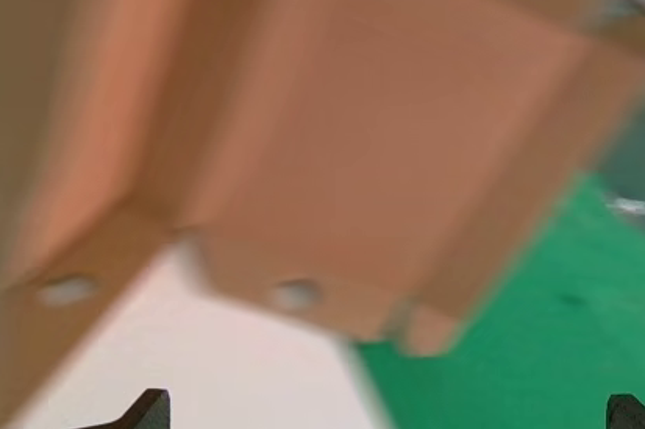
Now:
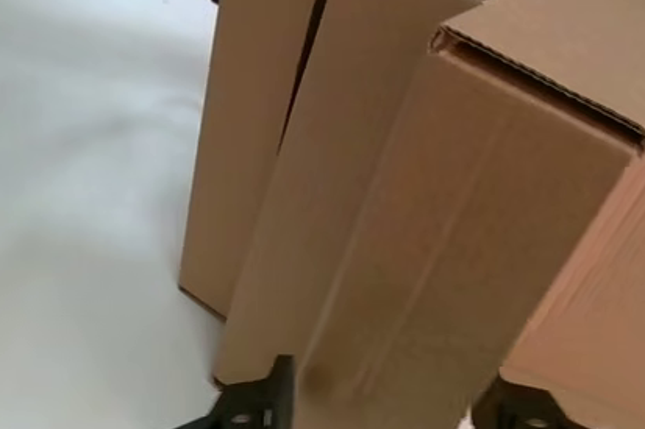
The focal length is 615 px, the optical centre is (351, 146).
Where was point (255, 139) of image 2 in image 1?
out of view
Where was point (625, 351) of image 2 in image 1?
[302, 212]
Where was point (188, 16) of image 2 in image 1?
out of view
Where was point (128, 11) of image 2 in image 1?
out of view
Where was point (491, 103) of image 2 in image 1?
out of view
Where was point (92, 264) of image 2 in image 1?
out of view
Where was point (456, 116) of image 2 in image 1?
out of view
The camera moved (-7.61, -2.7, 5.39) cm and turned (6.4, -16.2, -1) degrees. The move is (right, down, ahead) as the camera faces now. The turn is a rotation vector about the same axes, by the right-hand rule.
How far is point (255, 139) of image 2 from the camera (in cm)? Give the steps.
Match in image 1: out of view, so can't triangulate
Depth by eye ~ 26.3 cm
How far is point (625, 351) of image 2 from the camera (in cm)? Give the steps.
Match in image 1: (302, 212)
Lens distortion: small
Without the rotation = (302, 212) rotated by (-6.4, 16.2, 1) degrees = (477, 286)
Disparity in x = 477 - 625 = -148 px
Pixels from centre = 477 - 351 = 126 px
Depth = (focal length * move right - pixels from centre * move ahead) / disparity = (615 * (-7.61) - 126 * 5.39) / (-148) = (-4680.15 - 679.14) / (-148) = -5359.29 / (-148) = 36.2 cm
